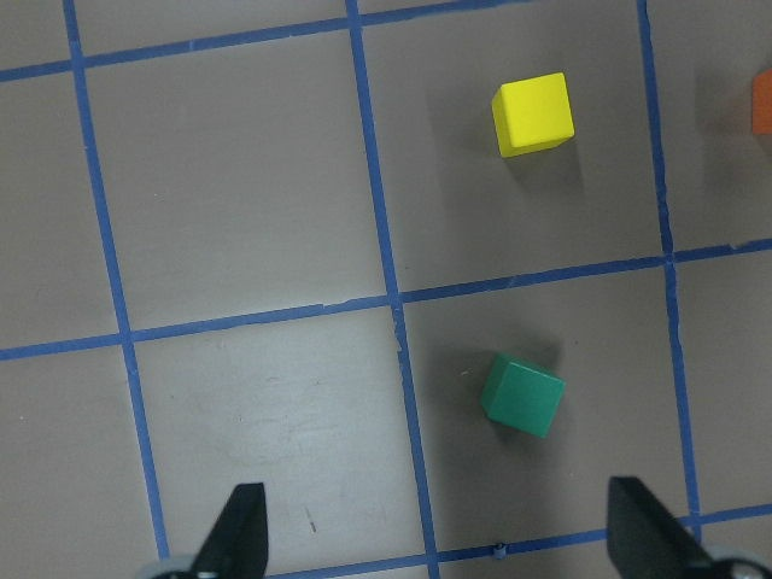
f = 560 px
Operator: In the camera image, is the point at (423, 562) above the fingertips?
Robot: no
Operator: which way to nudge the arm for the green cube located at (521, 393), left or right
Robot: right
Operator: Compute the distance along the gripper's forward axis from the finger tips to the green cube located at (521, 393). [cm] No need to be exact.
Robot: 28
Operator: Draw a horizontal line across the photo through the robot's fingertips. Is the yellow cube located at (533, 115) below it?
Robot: no
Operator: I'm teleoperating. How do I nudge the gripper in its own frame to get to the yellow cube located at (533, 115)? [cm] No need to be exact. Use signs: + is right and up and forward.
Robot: [10, 16, 29]
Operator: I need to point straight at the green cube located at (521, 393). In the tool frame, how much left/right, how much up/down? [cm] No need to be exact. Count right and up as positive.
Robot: [9, -5]
